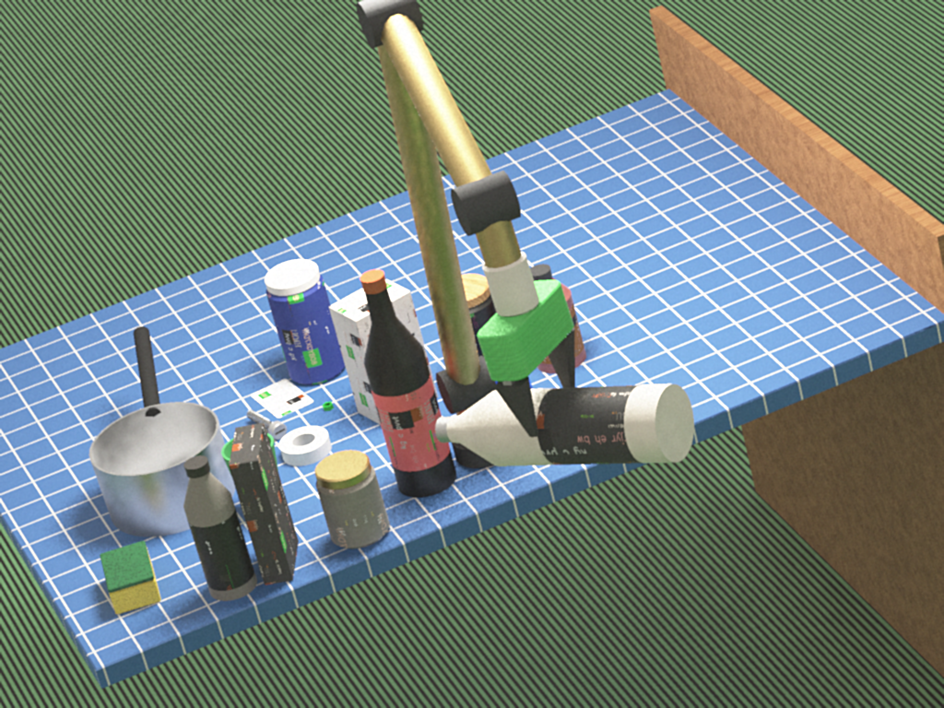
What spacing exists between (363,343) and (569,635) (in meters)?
0.995

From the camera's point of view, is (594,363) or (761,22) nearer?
(594,363)

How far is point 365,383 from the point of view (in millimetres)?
4983

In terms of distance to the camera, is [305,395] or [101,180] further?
[101,180]

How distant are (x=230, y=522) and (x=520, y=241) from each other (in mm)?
844

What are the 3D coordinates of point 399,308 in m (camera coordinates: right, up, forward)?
(-0.093, 0.058, 4.953)

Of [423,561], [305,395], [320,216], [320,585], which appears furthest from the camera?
[320,216]

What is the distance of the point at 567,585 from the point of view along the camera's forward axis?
5903 mm

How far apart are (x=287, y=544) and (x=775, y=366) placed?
673mm

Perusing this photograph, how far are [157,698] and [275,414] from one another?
0.940m

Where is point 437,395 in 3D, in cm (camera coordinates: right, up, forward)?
(-4.5, -5.5, 503.2)

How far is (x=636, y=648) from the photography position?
5.718 meters

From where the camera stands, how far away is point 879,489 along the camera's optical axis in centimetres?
544.2

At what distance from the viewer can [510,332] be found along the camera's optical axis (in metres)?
4.302

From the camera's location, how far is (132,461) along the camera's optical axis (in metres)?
5.004

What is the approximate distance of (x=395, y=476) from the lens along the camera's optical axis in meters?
4.840

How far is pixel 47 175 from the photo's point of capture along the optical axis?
7.556 metres
